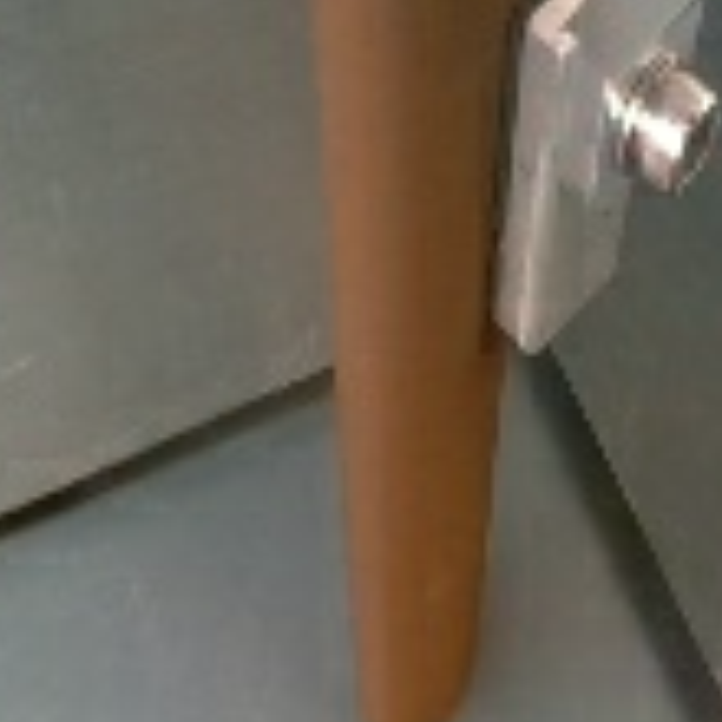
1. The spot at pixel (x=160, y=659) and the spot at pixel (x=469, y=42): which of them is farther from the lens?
The spot at pixel (x=160, y=659).
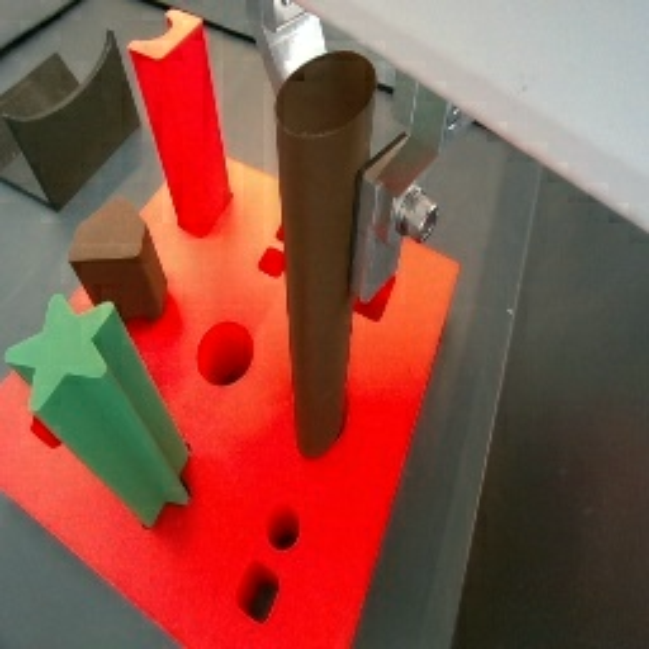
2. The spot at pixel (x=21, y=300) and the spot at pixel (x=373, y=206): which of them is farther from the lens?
The spot at pixel (x=21, y=300).
